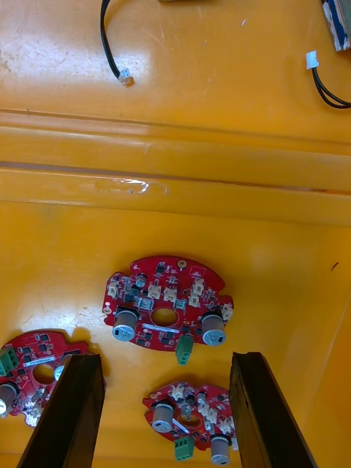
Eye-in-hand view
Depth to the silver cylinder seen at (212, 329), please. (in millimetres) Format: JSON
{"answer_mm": 196}

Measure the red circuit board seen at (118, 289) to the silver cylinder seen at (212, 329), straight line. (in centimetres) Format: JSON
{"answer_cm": 7.0}

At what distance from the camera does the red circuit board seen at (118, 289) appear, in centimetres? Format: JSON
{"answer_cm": 20.0}

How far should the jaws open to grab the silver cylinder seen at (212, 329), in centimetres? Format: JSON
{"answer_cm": 1.5}

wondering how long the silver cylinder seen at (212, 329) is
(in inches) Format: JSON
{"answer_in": 0.8}

